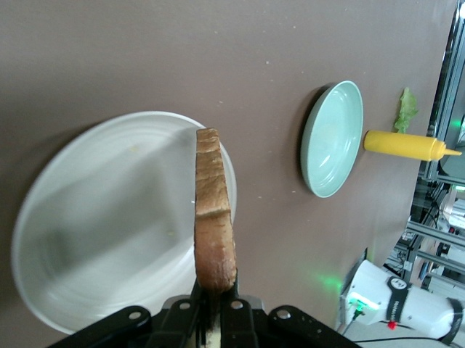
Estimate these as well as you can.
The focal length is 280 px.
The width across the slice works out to 1.8 cm.
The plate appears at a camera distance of 23.2 cm.
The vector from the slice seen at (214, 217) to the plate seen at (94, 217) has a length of 14.3 cm.
